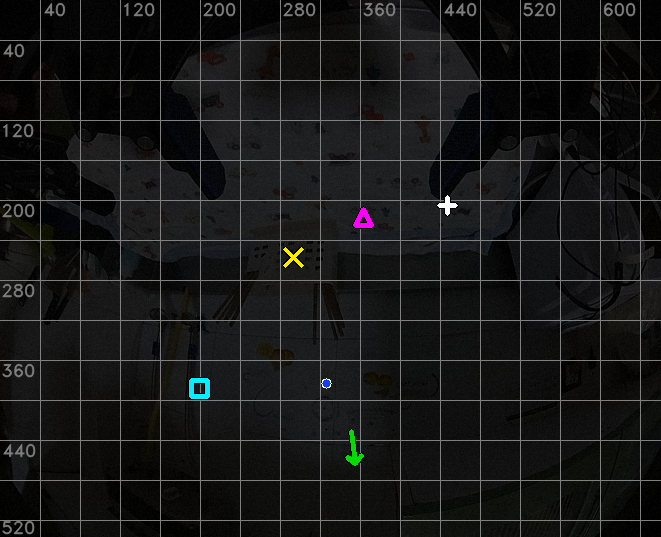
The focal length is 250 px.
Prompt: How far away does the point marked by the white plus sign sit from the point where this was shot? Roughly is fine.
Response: 45 cm.

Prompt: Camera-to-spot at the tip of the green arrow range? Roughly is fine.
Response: 44 cm.

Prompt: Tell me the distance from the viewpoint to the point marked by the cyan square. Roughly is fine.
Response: 57 cm.

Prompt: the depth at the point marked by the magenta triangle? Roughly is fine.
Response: 51 cm.

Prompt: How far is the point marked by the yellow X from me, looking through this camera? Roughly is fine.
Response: 50 cm.

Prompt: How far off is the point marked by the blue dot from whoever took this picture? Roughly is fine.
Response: 53 cm.

